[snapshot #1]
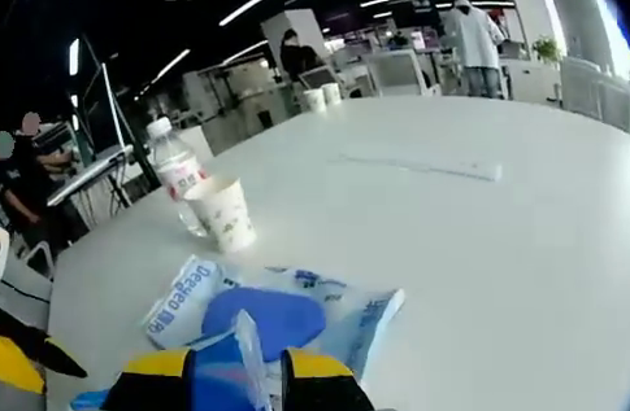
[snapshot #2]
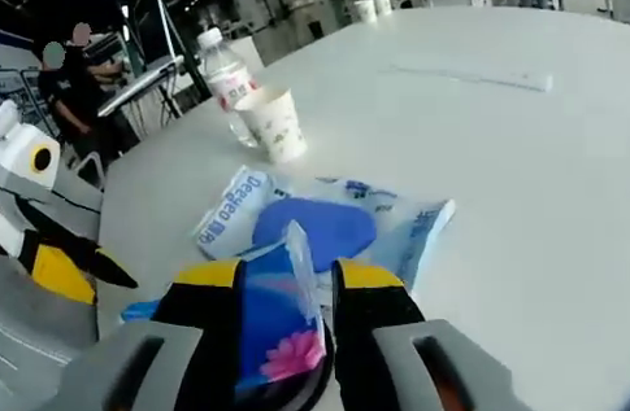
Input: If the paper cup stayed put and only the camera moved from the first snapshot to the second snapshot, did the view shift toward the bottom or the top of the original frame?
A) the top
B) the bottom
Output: B
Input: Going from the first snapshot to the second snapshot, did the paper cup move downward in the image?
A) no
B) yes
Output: A
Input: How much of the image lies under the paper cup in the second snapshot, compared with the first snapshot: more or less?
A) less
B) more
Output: B
